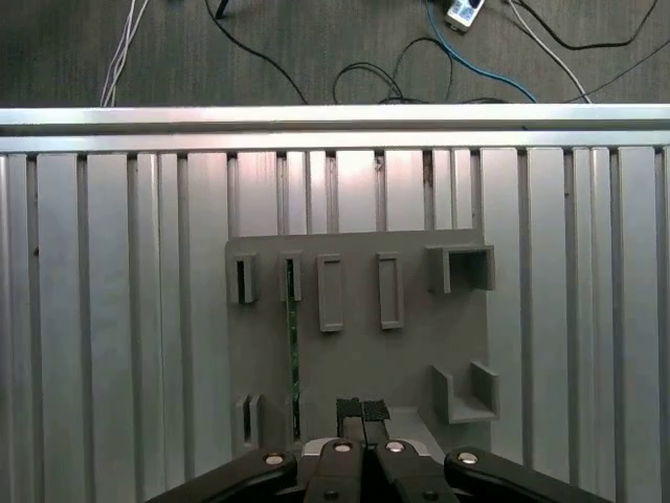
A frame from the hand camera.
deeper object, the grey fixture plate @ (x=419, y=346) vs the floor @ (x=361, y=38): The floor.
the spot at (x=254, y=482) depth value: 99 mm.
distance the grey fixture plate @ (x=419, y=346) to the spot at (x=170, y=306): 202 mm.
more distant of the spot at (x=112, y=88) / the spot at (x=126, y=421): The spot at (x=112, y=88).
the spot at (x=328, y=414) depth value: 327 mm.
